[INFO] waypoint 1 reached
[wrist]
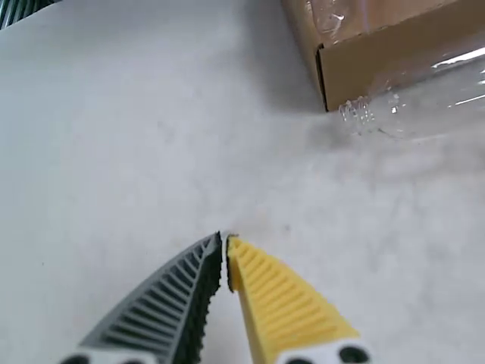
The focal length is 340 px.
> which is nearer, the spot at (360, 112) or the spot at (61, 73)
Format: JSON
{"result": "spot at (360, 112)"}
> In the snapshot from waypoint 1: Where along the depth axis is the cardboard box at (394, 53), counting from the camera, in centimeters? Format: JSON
{"result_cm": 16.1}
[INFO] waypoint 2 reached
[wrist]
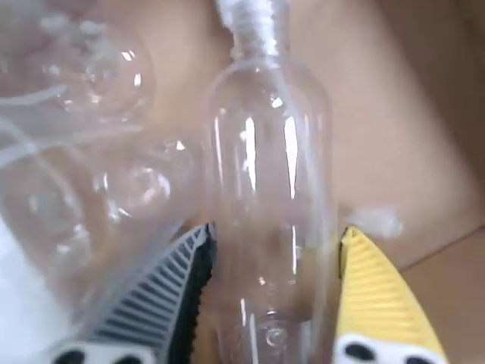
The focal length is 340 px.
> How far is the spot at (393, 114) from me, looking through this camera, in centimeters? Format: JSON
{"result_cm": 11.5}
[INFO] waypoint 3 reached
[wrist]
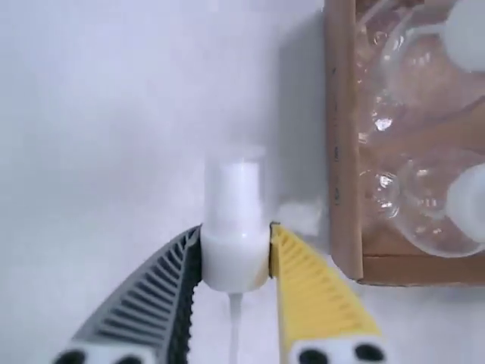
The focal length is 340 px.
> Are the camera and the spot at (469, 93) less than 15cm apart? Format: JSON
{"result": false}
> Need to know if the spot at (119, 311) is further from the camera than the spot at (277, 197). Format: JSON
{"result": false}
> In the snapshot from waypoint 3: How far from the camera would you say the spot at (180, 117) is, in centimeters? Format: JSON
{"result_cm": 20.2}
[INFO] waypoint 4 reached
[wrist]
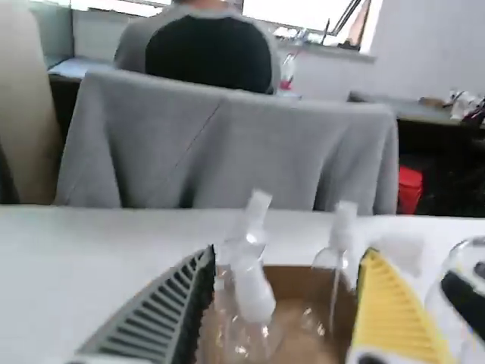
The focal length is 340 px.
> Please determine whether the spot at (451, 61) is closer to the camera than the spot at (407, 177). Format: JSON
{"result": false}
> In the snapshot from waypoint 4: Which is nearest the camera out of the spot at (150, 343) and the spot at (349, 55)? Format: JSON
{"result": "spot at (150, 343)"}
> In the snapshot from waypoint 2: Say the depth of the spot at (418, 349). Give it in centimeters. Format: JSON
{"result_cm": 8.5}
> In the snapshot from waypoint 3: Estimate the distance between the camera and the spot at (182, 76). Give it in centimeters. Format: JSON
{"result_cm": 20.2}
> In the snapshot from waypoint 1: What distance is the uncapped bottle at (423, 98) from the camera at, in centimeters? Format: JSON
{"result_cm": 17.9}
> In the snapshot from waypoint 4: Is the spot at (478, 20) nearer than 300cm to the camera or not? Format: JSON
{"result": true}
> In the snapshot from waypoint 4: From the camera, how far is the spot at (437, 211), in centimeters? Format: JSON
{"result_cm": 147.8}
